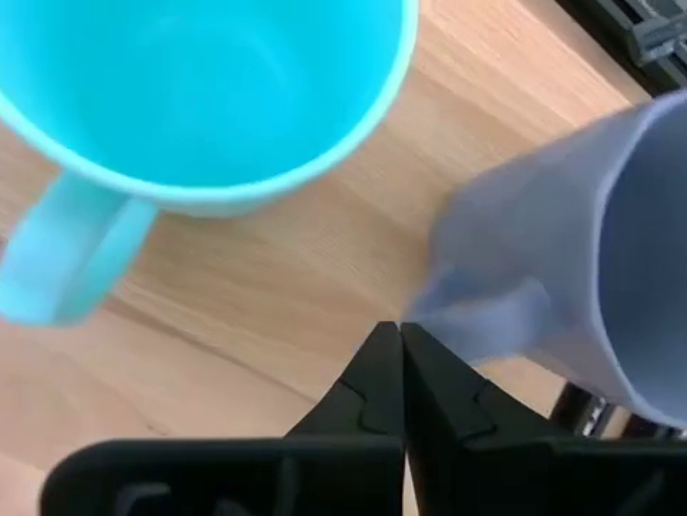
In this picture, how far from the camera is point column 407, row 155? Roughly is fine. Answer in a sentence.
The estimated depth of point column 407, row 155 from the camera is 0.19 metres.

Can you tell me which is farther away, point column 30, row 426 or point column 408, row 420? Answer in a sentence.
Checking point column 30, row 426 against point column 408, row 420, the farther from the camera turns out to be point column 30, row 426.

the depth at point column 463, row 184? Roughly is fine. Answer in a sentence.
The distance from the camera to point column 463, row 184 is 0.20 metres.

